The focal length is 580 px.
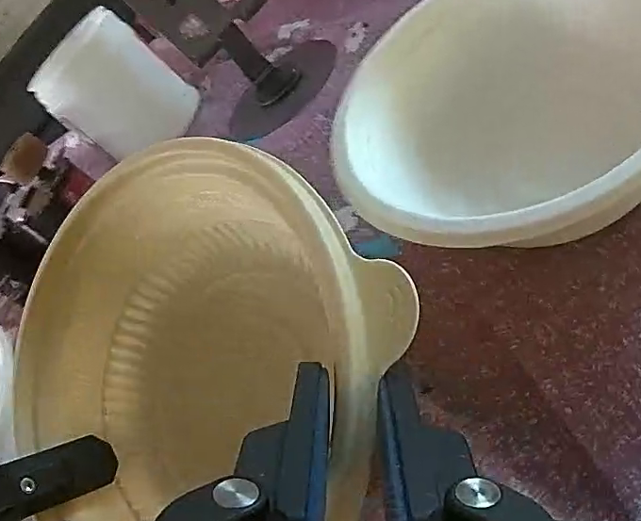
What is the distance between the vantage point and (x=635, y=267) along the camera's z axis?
5.94 inches

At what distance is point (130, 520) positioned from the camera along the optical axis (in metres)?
0.182

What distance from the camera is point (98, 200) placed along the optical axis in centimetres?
18.7

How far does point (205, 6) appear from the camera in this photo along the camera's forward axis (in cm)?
30.7

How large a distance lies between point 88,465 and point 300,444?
11.7 cm

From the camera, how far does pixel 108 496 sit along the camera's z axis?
184 mm

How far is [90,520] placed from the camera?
0.564 ft

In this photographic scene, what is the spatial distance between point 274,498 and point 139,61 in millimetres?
360

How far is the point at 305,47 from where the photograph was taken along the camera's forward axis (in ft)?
1.180

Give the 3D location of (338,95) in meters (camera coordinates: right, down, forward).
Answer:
(0.009, -0.087, 0.299)

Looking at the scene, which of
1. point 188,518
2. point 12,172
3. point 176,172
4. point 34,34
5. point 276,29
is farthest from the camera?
point 34,34

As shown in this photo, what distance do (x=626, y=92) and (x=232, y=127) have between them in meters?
0.251

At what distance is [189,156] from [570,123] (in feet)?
0.415

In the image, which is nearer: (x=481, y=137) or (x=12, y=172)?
(x=481, y=137)

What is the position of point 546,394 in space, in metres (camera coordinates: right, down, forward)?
(0.062, 0.038, 0.149)

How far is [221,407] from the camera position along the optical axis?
17.9cm

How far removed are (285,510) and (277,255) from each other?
0.335 ft

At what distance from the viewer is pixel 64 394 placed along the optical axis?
198 mm

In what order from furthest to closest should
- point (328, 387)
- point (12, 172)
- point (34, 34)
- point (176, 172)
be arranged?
point (34, 34), point (12, 172), point (176, 172), point (328, 387)

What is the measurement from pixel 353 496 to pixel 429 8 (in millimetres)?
178

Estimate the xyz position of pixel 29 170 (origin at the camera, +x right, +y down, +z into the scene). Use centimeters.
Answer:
(-20.3, -6.0, 36.4)

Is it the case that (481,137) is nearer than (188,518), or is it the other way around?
(188,518)

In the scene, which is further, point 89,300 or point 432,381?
point 89,300
